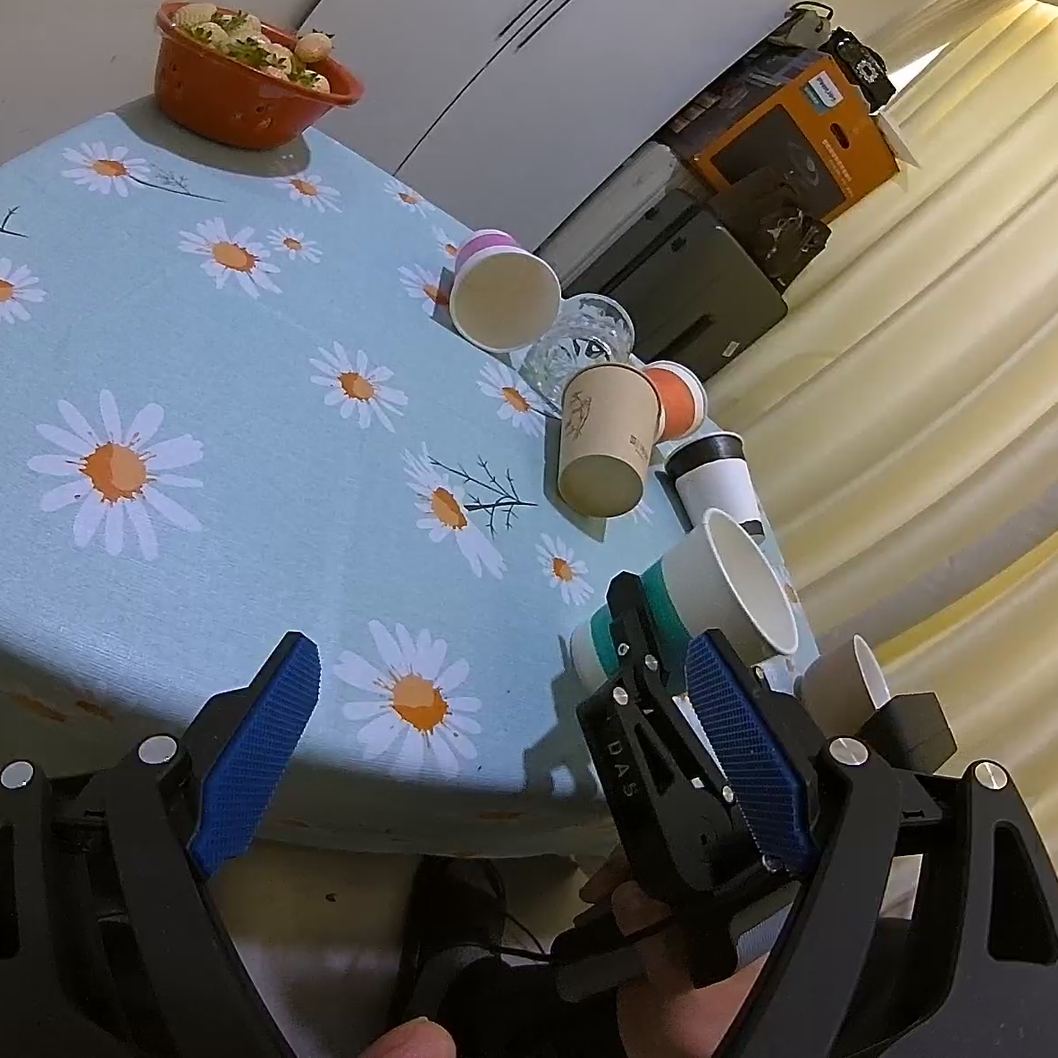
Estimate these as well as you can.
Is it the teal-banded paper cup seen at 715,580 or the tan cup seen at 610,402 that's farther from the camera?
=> The tan cup sits farther back.
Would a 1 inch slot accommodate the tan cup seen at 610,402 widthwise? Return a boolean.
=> False
